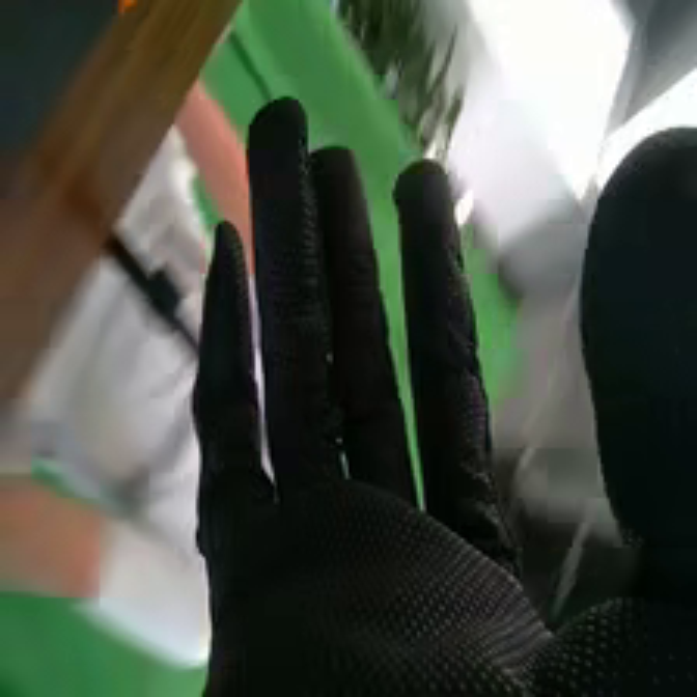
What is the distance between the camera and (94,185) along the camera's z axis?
1.066 ft

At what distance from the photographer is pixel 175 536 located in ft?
2.470

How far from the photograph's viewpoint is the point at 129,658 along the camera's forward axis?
1036 mm

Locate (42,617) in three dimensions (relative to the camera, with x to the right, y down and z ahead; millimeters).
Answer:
(-879, 434, 991)

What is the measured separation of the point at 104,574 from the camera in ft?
2.266

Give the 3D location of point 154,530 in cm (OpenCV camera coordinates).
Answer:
(-41.7, 21.9, 73.7)

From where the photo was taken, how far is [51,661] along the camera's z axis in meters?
0.985

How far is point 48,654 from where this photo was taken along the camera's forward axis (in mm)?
984

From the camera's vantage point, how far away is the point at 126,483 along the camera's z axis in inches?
27.55

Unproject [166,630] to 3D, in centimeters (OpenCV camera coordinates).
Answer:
(-39.2, 33.8, 73.7)

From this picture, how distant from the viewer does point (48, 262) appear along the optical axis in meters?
0.318

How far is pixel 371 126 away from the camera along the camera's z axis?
5.025 feet
